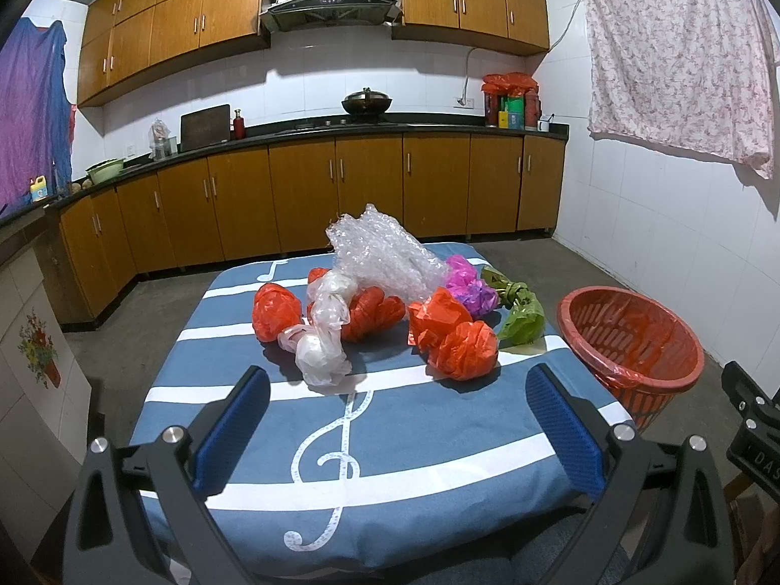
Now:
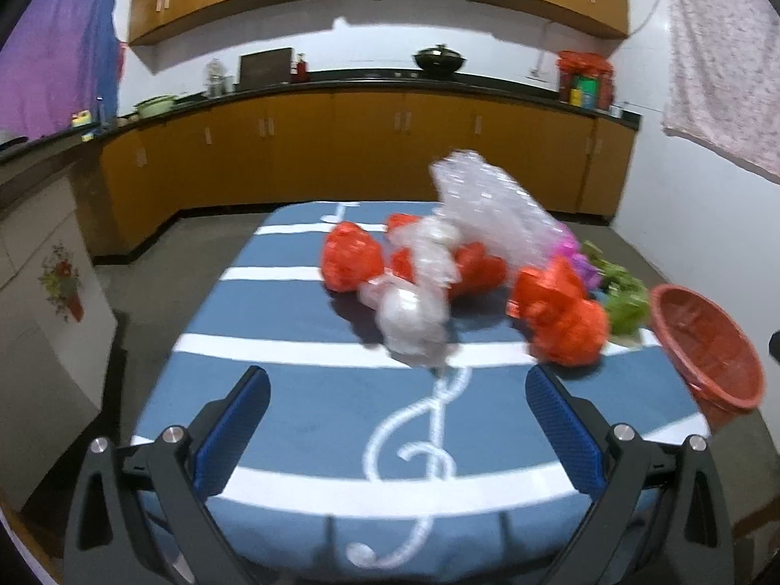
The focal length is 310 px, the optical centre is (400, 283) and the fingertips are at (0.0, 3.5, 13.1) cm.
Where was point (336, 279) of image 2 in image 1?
[262, 332]
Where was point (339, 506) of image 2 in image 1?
[274, 504]
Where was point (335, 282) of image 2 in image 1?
[262, 335]
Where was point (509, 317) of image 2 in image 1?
[410, 345]
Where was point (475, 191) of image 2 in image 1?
[357, 251]
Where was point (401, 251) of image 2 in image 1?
[310, 303]
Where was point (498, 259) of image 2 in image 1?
[395, 298]
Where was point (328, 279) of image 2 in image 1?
[257, 332]
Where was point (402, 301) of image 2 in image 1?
[309, 345]
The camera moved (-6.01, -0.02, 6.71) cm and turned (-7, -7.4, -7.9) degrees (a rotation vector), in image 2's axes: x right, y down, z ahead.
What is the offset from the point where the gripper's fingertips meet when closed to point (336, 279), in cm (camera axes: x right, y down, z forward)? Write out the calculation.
Same point in image 1: (262, 332)
Lens distortion: too large to triangulate
Depth by eye ≈ 30.3 cm
Right of the camera = (x - centre x) * depth / focal length = (336 - 400) * 30.3 / 310 = -6.3 cm
Down from the camera = (y - centre y) * depth / focal length = (279 - 283) * 30.3 / 310 = -0.4 cm
Offset = (right, down, depth) - fingertips = (-6.3, -0.4, 30.3) - (0.0, 3.5, 13.1) = (-6.3, -3.9, 17.2) cm
Between the fingers? no
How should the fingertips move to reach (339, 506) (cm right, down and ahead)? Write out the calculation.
Same point in image 1: (274, 504)
Lens distortion: too large to triangulate
Depth by eye ≈ 15.8 cm
Right of the camera ≈ -3.9 cm
Down from the camera ≈ 14.3 cm
Offset = (right, down, depth) - fingertips = (-3.9, 14.3, 15.8) - (0.0, 3.5, 13.1) = (-3.9, 10.8, 2.7) cm
Between the fingers? no
